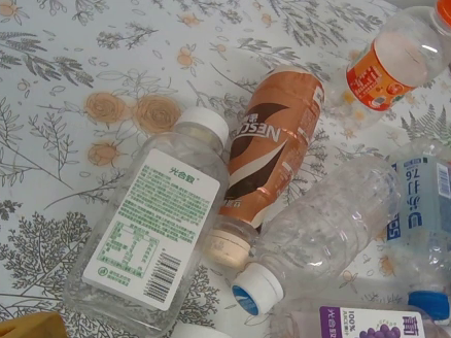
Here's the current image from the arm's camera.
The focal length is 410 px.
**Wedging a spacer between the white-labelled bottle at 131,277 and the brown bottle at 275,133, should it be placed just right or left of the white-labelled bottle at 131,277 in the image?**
Right

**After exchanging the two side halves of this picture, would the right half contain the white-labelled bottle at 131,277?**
Yes

